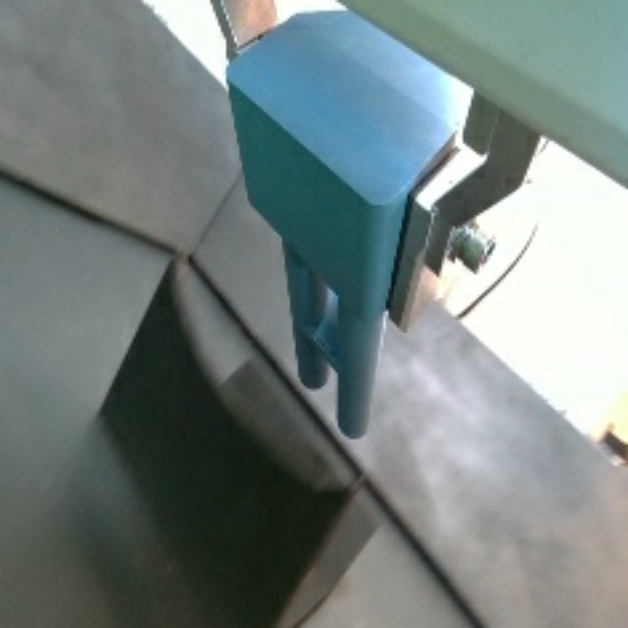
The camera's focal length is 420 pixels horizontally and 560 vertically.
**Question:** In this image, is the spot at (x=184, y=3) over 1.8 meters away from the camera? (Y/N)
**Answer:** N.

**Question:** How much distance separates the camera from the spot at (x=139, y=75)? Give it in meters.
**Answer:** 0.441 meters.

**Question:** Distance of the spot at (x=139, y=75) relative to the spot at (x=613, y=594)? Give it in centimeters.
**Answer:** 57.3 centimeters.

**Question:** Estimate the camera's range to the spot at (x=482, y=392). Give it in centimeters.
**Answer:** 43.4 centimeters.

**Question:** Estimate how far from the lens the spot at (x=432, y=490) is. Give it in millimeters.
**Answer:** 373 millimeters.

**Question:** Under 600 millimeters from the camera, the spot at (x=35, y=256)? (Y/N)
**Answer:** Y.

